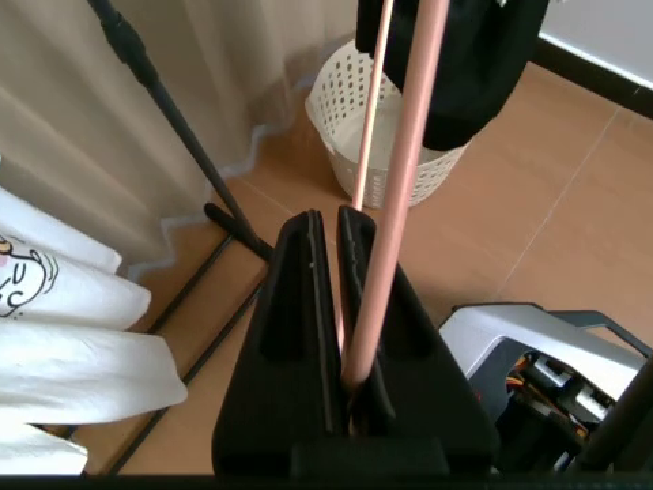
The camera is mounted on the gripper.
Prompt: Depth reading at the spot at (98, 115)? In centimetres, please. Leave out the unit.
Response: 76.8

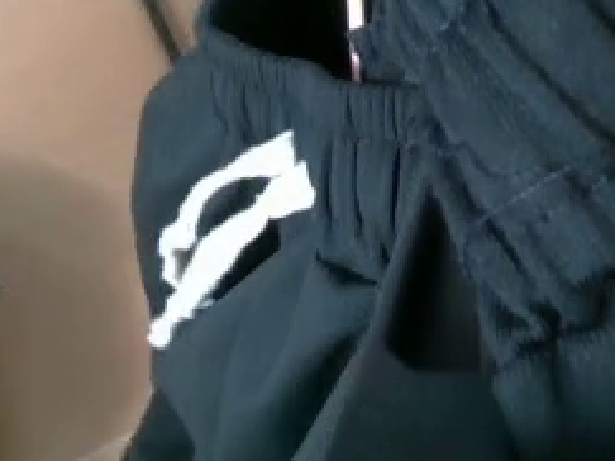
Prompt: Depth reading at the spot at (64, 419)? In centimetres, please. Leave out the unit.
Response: 115.2

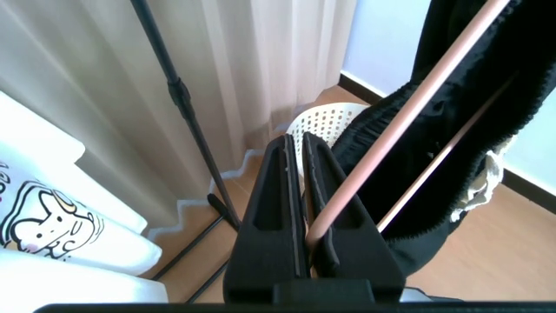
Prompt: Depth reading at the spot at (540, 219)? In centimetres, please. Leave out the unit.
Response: 120.8

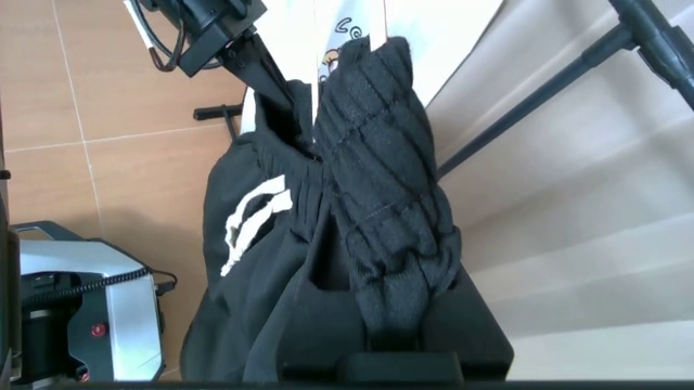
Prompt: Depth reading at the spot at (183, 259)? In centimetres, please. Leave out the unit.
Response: 114.1

